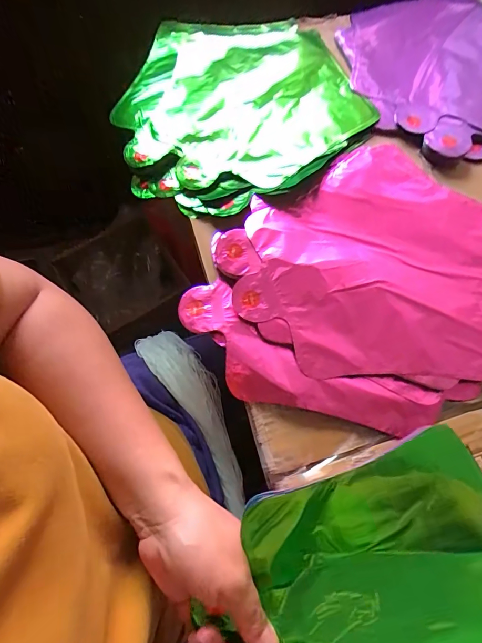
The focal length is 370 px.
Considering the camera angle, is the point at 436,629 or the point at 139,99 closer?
the point at 436,629

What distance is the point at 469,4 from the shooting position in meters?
0.489

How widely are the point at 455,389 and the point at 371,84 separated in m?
0.350

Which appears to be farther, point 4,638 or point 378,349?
point 378,349

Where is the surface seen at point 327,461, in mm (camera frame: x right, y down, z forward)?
(67, 108, 285)

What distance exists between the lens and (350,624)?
0.798 ft

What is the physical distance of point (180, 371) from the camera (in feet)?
1.571

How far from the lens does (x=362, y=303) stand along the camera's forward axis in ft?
1.026

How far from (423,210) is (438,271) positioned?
67 millimetres

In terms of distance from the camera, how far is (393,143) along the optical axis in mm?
388

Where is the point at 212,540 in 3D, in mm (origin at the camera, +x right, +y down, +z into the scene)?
(-19, 142, 239)

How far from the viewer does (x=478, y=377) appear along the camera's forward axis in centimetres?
29.2

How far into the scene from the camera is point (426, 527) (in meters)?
0.261

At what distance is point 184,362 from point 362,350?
254 millimetres

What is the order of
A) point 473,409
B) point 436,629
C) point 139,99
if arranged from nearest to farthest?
point 436,629
point 473,409
point 139,99

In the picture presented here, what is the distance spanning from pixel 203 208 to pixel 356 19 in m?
0.373

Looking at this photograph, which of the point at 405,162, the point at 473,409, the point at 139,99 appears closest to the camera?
the point at 473,409

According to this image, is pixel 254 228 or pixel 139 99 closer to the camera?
pixel 254 228

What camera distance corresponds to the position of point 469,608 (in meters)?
0.243

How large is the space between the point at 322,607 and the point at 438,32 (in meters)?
0.617

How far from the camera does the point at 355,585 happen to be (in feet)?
0.826

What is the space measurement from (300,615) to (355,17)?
26.03 inches

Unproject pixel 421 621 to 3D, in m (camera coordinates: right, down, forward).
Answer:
(0.118, 0.196, 0.241)
